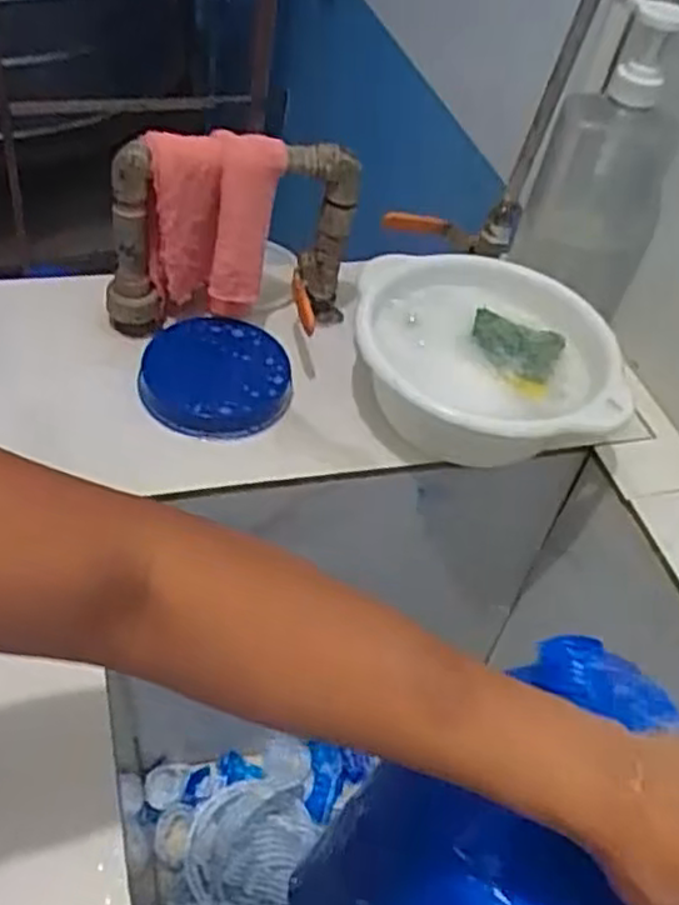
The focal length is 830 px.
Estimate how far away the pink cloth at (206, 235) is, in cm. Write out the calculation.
Endpoints: (216, 130), (216, 314)
True size ≈ 14.7 cm
Size in the image = 314 - 130 = 184 px
Depth = focal length · true size / size in the image = 830 · 14.7 / 184 = 66.3 cm
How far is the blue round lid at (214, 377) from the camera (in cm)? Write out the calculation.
Endpoints: (136, 378), (292, 378)
True size ≈ 12.7 cm
Size in the image = 292 - 136 = 156 px
Depth = focal length · true size / size in the image = 830 · 12.7 / 156 = 67.6 cm
